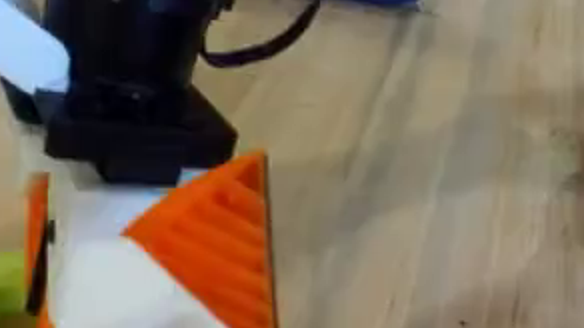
- What's the range from the camera to point 433,163 (centimeters)? Leave out the unit.
= 47.8
- How far does the camera sit from point 225,189 (centimeters)? Leave out the unit.
= 15.6
- whats closer to the camera point 87,323 or point 347,137
= point 87,323
- Compute the depth of point 511,189 in camera coordinates. [centimeters] Leave out the unit.
= 46.4
- From where this photo was taken, how far away is point 337,169 (centimeters)? Leave out the unit.
= 46.5
- From this vantage point, how far off is point 395,237 (centimeters)? Leave out the unit.
= 41.9
- how far point 225,189 from point 87,323
[centimeters] Leave out the unit.
= 5.2
- Length of the straight line joining point 395,237 and point 433,163 (centimeters)? Leave out the unit.
= 8.0
